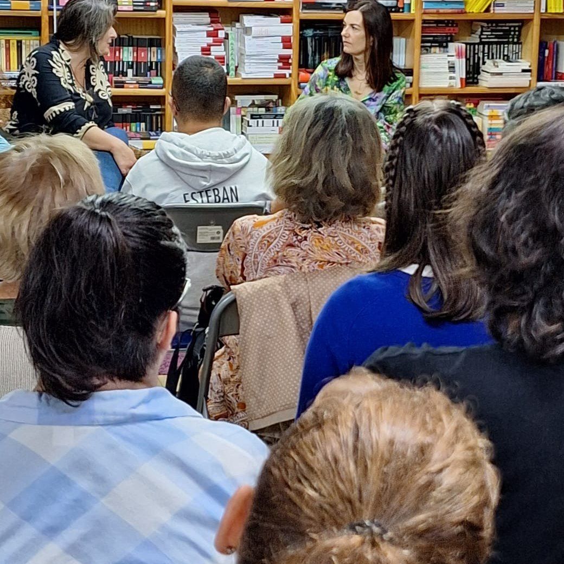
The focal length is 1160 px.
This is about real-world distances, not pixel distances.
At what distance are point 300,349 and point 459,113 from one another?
0.64 metres

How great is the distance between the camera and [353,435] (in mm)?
765

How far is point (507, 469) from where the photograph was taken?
1.31m

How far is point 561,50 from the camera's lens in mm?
6333

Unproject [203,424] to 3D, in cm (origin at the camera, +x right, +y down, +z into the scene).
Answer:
(-10, 18, 146)

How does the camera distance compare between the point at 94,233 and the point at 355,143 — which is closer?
the point at 94,233

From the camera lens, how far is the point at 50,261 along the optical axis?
153 centimetres

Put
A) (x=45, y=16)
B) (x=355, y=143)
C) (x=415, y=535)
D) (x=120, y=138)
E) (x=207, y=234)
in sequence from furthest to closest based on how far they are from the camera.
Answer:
(x=45, y=16) > (x=120, y=138) > (x=207, y=234) > (x=355, y=143) > (x=415, y=535)

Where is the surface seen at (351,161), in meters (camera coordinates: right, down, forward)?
(0.15, -0.27, 2.58)

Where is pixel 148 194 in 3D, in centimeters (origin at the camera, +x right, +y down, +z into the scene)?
(-41, -27, 357)

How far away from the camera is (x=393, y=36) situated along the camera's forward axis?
628 centimetres

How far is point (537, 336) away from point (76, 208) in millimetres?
649

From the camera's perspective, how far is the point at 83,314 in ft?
4.95

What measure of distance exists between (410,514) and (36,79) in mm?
4293

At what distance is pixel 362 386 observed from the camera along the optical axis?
97 cm

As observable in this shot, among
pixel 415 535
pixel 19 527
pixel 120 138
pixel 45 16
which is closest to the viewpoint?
pixel 415 535

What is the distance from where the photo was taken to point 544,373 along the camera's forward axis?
1326mm

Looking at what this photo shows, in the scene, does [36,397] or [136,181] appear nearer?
[36,397]

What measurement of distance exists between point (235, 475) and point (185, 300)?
1830 millimetres

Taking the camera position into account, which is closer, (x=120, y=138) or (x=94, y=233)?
(x=94, y=233)

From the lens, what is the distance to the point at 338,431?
773mm

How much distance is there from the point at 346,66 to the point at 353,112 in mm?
2525

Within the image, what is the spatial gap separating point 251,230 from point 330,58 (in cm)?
368
